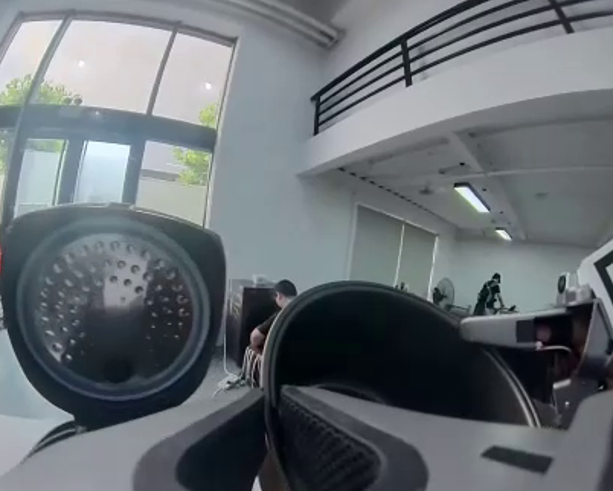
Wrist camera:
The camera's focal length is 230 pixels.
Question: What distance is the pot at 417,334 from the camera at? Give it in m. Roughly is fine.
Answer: It's roughly 0.22 metres from the lens.

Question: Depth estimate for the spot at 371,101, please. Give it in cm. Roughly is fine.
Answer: About 257 centimetres from the camera.

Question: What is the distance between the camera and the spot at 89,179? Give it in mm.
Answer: About 1953 millimetres.

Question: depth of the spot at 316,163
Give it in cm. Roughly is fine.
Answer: It's roughly 290 centimetres from the lens.

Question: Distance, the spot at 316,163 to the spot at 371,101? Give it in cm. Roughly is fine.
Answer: Around 101 centimetres.

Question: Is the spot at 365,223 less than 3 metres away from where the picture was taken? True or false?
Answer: false

